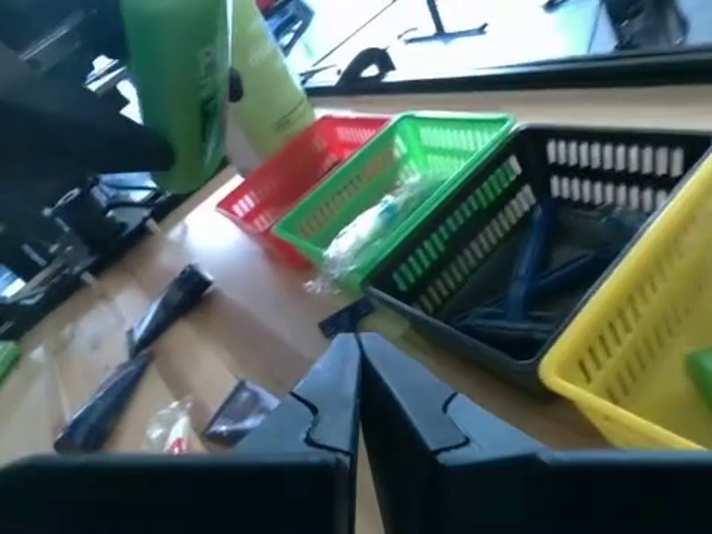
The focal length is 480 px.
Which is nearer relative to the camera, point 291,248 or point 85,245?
point 291,248

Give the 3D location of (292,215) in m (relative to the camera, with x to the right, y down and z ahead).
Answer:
(-0.048, -0.039, 0.360)

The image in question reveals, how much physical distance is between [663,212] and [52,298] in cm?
64.7

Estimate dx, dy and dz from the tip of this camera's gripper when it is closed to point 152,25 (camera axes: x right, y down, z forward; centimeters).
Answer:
(-5.6, -8.2, 1.2)

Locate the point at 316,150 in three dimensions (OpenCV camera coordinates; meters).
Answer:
(-0.041, -0.118, 0.485)

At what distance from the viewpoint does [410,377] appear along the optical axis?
0.264 ft

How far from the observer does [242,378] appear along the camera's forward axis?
0.333 metres

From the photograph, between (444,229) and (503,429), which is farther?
(444,229)

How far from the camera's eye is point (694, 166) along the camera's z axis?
0.241 meters

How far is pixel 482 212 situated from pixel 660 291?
0.369ft

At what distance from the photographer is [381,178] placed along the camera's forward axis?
39.7 cm

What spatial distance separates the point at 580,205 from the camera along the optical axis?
306mm

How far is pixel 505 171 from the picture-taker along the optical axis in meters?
0.308

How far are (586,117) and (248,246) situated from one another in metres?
0.316

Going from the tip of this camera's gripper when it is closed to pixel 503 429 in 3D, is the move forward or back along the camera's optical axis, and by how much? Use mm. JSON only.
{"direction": "back", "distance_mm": 45}

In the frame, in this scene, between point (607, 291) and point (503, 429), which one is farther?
point (607, 291)

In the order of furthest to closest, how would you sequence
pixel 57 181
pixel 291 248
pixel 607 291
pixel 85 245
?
pixel 85 245 → pixel 291 248 → pixel 607 291 → pixel 57 181

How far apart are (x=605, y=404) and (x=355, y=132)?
0.346 meters

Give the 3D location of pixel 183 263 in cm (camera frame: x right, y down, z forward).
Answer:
(-19.1, -0.4, 51.7)

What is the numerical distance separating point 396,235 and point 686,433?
0.159 meters

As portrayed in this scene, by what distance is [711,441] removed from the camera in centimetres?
19.0

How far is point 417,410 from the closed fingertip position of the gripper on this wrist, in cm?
4.1

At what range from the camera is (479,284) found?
29.9cm

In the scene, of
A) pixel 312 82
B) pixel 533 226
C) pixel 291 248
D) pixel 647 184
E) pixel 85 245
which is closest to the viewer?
pixel 647 184

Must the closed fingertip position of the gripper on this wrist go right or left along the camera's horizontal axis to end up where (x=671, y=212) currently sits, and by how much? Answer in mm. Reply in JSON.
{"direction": "right", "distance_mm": 128}

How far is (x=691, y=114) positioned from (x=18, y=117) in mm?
383

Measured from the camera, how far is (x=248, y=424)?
295 mm
